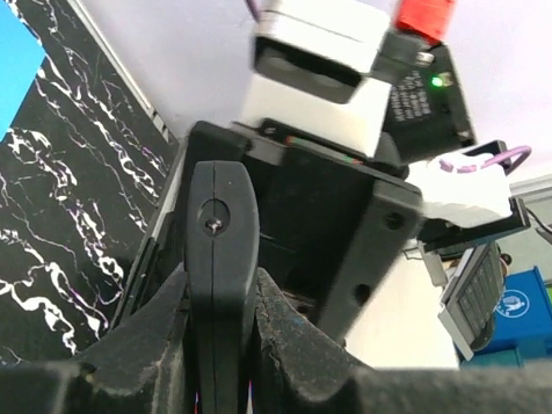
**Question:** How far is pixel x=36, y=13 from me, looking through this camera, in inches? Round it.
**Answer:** 23 inches

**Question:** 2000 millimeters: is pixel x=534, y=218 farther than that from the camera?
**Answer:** No

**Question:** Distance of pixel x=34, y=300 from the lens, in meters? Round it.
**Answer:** 0.47 meters

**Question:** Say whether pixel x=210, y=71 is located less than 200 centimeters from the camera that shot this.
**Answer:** Yes

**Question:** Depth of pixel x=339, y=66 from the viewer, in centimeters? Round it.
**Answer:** 18 centimeters

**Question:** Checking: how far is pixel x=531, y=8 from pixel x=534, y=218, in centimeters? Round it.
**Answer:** 33 centimeters

